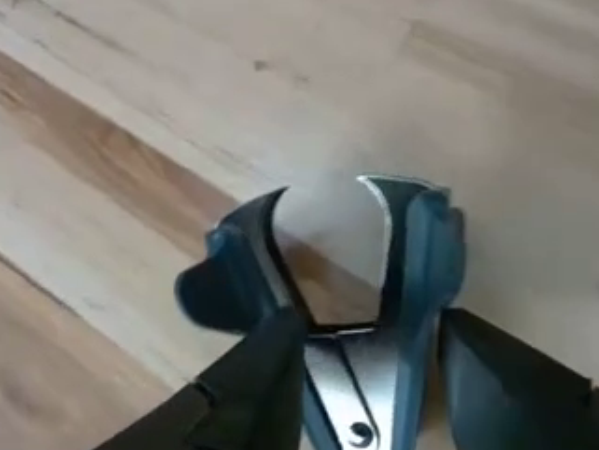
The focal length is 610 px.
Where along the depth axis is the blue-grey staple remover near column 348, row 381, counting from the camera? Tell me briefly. The depth is 11.1 cm.
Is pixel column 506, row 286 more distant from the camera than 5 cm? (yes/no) Yes
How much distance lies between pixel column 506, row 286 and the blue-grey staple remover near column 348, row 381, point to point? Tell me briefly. That's roughly 3.9 cm.
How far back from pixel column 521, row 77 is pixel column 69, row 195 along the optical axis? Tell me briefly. Just about 3.0 cm.
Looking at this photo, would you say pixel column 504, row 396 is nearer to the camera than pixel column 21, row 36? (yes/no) Yes
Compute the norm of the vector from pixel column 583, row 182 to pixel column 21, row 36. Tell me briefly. Around 15.5 cm, point to point.
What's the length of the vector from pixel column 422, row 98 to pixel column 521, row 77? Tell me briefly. My estimate is 2.2 cm.
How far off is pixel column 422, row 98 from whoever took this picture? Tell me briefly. Looks like 13.6 cm.
